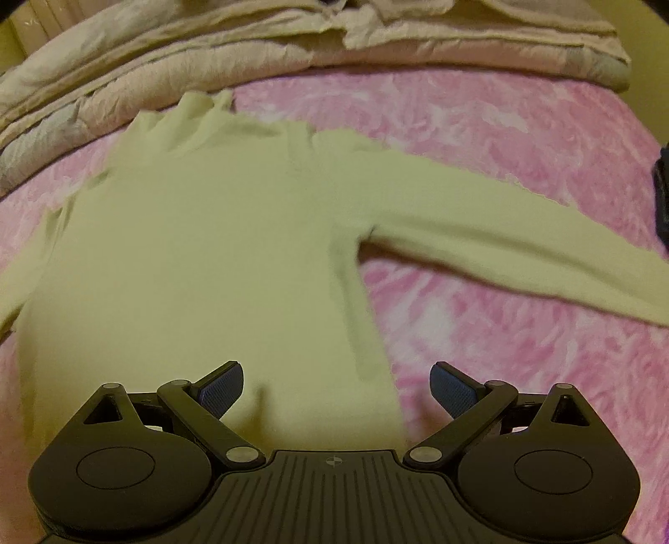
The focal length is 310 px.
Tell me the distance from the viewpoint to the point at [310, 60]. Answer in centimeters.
33.0 centimeters.

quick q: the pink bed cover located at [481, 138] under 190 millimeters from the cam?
No.

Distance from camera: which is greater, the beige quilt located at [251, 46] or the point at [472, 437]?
The beige quilt located at [251, 46].

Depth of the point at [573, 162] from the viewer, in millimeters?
239 millimeters.

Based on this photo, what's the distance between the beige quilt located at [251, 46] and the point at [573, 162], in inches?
16.6 inches.

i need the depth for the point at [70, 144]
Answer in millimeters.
336 millimeters.

